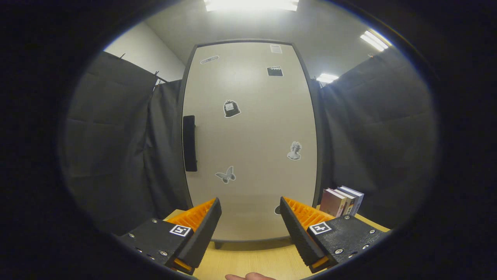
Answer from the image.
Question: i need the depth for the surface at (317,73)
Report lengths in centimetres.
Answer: Looks like 207.9 centimetres.

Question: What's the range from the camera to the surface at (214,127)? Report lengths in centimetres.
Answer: Around 29.1 centimetres.

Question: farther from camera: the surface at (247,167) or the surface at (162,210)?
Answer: The surface at (162,210).

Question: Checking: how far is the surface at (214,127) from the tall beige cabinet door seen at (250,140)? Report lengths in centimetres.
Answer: It comes to 9.5 centimetres.

